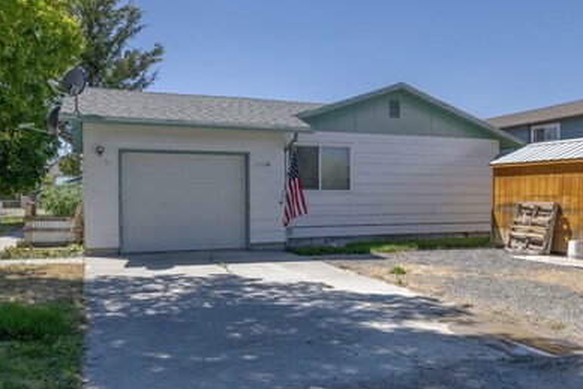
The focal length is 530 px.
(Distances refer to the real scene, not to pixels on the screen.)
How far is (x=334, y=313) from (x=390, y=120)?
8.36 meters

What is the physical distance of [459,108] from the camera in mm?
13779

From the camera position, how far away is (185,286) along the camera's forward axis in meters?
7.22

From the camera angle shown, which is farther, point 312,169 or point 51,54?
point 51,54

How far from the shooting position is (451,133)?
14.0 meters

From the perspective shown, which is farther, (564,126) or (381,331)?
(564,126)

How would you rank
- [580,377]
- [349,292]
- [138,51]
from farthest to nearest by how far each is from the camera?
1. [138,51]
2. [349,292]
3. [580,377]

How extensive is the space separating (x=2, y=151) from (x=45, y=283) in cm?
1484

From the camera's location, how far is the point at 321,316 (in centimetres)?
564

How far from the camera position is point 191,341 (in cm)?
464

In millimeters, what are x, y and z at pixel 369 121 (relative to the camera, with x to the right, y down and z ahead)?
(1899, -1779, 12999)

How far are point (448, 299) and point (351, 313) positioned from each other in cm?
148

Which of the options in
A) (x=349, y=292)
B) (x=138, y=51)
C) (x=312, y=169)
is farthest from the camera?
(x=138, y=51)

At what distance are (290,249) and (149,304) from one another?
560cm

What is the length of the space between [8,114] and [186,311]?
16821mm

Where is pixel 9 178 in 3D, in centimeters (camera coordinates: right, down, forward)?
(-1080, -60, 1983)

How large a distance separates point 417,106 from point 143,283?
29.1 ft

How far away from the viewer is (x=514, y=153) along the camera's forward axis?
41.7ft

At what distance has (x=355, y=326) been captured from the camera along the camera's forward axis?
5.22m

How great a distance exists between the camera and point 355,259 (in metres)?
10.2

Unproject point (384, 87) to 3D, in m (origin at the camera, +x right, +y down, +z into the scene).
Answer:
(2.25, -2.61, 12.94)

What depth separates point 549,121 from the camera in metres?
23.9

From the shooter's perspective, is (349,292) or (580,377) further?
(349,292)
